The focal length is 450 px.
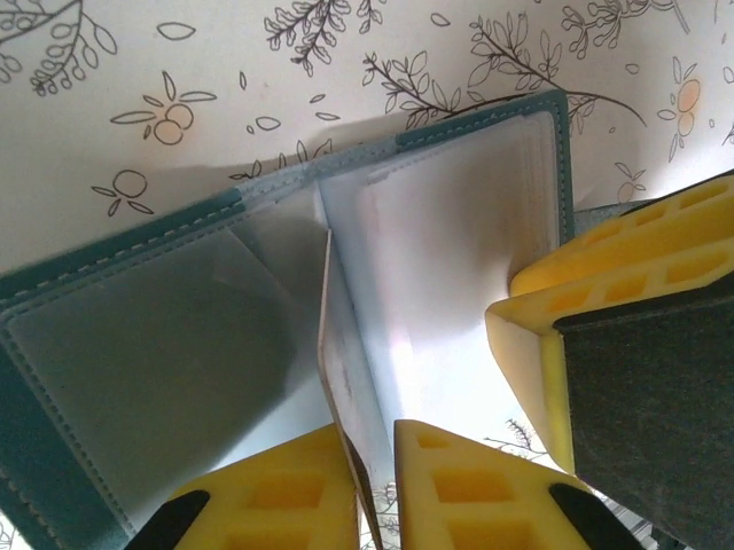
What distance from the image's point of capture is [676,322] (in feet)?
0.22

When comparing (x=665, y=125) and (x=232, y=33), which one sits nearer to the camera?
(x=232, y=33)

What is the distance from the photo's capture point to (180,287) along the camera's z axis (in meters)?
0.10

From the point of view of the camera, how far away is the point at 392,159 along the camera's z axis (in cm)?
10.9

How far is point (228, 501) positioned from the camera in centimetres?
6.2

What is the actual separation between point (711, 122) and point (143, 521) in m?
0.23

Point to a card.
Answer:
(344, 390)

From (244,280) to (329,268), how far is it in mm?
20

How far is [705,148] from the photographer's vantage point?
0.18 meters

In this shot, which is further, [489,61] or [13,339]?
[489,61]

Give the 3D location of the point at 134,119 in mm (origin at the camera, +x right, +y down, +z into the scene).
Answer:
(-46, -30, 86)

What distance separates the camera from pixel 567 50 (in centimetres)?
13.0

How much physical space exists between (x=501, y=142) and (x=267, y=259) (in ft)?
0.23

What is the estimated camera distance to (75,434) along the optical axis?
0.09m

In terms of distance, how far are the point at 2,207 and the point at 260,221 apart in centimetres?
4.7

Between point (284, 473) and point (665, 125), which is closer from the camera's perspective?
point (284, 473)

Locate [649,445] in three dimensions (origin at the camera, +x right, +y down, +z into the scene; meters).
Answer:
(0.050, 0.030, 0.079)

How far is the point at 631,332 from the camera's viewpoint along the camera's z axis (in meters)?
0.07
